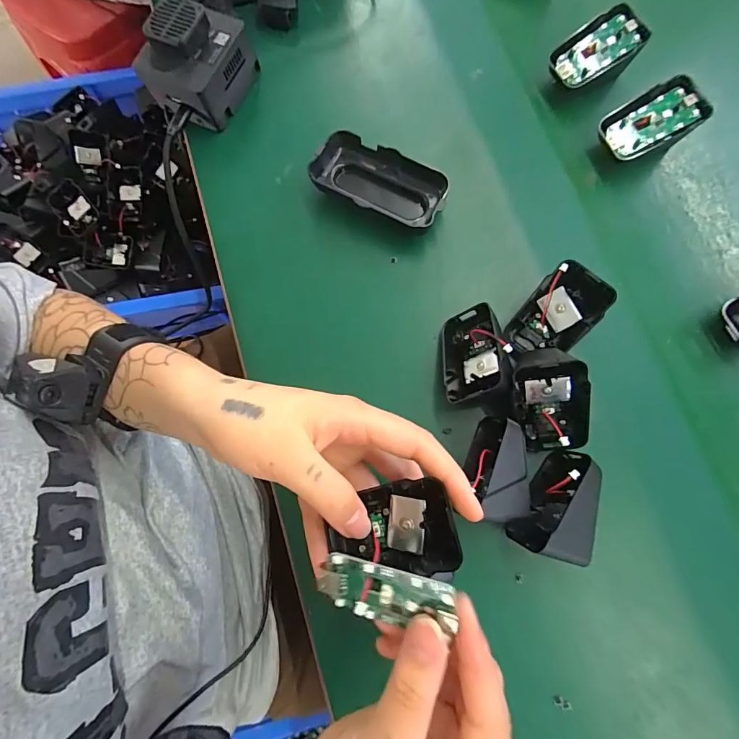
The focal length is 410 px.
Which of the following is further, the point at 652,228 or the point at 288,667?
the point at 288,667

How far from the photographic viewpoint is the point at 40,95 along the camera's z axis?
0.617 m

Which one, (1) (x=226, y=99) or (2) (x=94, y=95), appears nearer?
(1) (x=226, y=99)

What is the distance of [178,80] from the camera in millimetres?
332

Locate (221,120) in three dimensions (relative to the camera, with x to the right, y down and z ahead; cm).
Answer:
(-13.1, -22.0, 36.2)

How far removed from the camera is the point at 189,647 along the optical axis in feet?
0.981

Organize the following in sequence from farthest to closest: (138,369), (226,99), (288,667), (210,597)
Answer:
(288,667), (226,99), (210,597), (138,369)

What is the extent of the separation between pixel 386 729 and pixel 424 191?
1.105 ft

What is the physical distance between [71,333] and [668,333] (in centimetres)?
43.8

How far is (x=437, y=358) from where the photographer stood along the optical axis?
0.321 meters

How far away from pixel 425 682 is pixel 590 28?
0.473 metres

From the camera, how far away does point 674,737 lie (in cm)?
26.0

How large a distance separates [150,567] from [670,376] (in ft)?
1.348

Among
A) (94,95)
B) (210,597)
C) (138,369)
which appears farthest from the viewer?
(94,95)

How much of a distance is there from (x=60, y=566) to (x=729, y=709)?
39.7 centimetres

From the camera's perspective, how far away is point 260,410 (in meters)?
0.204

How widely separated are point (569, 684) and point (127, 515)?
0.314 meters

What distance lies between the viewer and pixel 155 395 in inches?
9.12

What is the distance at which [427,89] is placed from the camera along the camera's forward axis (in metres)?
0.377

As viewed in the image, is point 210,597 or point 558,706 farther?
point 210,597

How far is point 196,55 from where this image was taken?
33.7 cm

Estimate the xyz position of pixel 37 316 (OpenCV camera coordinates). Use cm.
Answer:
(-23.0, -3.7, 28.4)

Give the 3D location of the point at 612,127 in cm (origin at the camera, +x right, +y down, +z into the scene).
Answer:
(19.6, -19.6, 33.5)
